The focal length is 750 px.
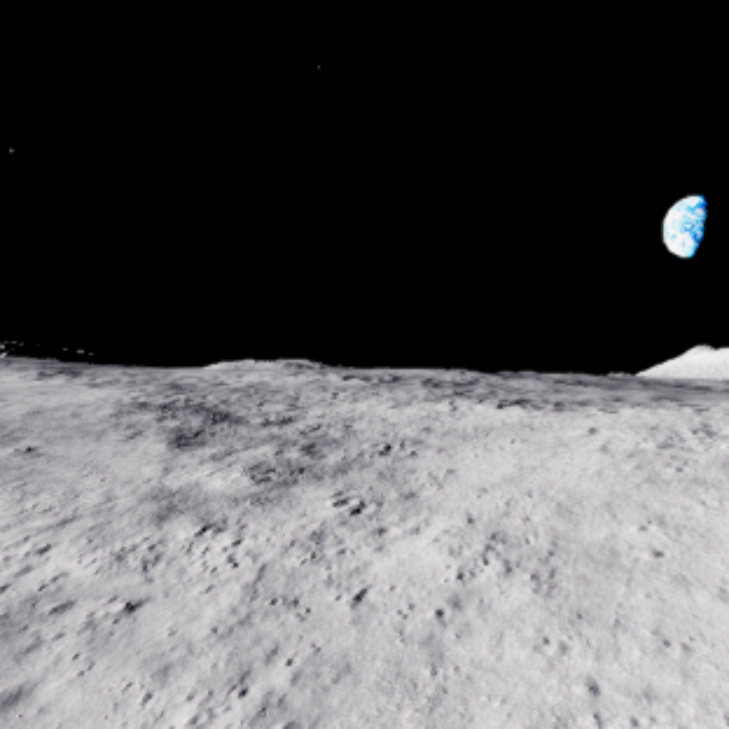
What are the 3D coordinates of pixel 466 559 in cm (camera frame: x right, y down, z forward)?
(239, 407, 1718)

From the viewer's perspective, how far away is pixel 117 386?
223ft

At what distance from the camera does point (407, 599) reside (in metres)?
15.7

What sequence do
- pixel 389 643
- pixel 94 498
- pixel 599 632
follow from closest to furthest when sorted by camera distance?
pixel 599 632 → pixel 389 643 → pixel 94 498

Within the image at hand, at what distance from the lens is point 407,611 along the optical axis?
1517 centimetres

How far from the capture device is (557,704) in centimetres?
1126

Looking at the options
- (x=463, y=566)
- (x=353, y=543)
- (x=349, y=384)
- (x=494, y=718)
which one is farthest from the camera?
(x=349, y=384)

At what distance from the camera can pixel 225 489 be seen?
26.3 metres

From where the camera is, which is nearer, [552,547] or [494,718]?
[494,718]

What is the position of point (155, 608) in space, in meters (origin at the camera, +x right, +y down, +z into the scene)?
(-3.88, 4.60, 17.13)

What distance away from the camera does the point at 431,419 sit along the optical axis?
1577 inches

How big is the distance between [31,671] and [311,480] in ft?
39.5

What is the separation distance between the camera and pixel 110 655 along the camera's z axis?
15.3 m

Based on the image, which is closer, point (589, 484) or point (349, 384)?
point (589, 484)

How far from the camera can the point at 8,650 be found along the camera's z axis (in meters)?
16.1

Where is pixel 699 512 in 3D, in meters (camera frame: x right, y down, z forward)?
(7.92, 3.42, 17.37)

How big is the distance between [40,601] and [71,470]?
1316cm

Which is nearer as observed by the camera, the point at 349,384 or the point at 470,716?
the point at 470,716

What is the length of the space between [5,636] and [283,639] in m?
5.52

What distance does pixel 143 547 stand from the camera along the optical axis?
2101 centimetres

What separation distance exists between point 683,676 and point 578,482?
434 inches

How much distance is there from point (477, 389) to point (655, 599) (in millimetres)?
51859

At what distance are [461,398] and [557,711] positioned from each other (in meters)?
42.9
